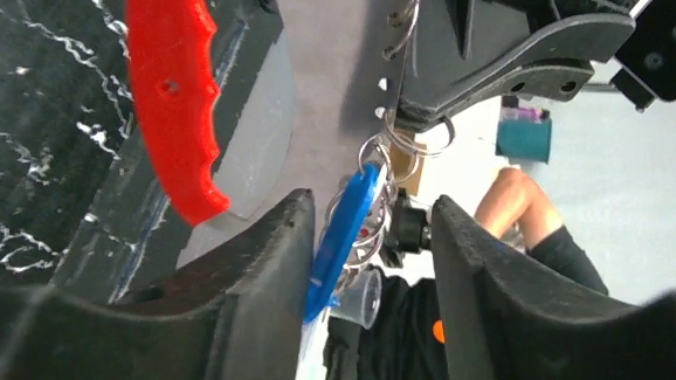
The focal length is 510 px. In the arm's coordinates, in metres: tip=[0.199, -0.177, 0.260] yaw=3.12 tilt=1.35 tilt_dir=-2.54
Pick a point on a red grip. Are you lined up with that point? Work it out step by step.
Red grip: at (171, 26)
Spot straight below the gripper: (369, 202)
Error right in the image ≈ -0.020 m
Error up in the image ≈ 0.051 m
Image right, in the arm's axes = (cos(yaw), sin(yaw)) = (cos(3.12), sin(3.12)) = (-1.000, 0.022)
Image up, in the arm's axes = (-sin(yaw), cos(yaw)) = (-0.022, -1.000)
Move = error right × image right + error up × image up = -0.020 × (-1.000, 0.022) + 0.051 × (-0.022, -1.000) = (0.019, -0.051) m
Goal = tip + move = (0.199, -0.177) + (0.019, -0.051) = (0.218, -0.228) m
Length of the move = √(0.019² + (-0.051)²) = 0.054 m
Lined up (within 0.02 m)? 0.054 ≥ 0.02, so no
